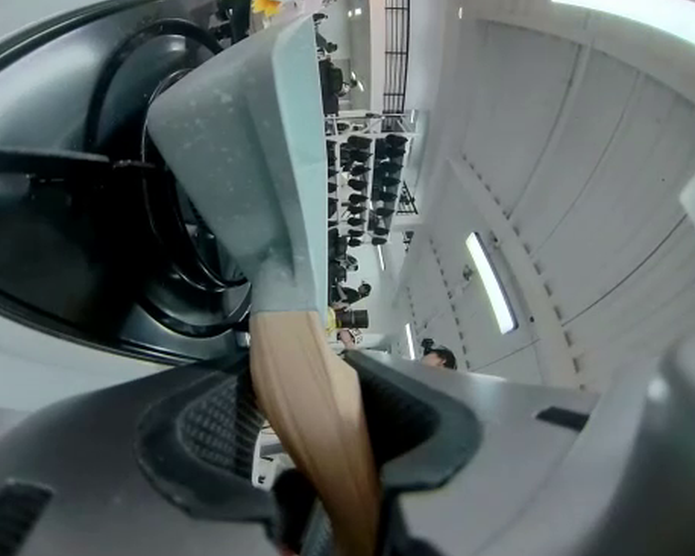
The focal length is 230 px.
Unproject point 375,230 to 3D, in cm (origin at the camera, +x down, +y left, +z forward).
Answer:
(-74.3, -45.3, 359.0)

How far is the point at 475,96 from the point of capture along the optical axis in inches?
89.69

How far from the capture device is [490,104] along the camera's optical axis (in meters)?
2.10

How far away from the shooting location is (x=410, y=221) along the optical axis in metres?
4.06

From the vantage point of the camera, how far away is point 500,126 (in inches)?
82.54

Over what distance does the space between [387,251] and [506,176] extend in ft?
9.25

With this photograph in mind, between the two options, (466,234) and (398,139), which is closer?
(398,139)

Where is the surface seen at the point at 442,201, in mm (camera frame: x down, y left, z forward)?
(-1225, -1613, 3647)

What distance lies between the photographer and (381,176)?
8.934 ft

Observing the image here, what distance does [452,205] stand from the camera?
11.089 ft

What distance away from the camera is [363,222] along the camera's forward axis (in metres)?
3.37

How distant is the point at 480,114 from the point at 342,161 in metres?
1.91

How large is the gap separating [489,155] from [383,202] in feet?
4.97

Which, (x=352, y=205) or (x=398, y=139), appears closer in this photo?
(x=398, y=139)

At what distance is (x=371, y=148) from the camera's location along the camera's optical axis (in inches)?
91.34

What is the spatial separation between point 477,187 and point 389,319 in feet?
10.20
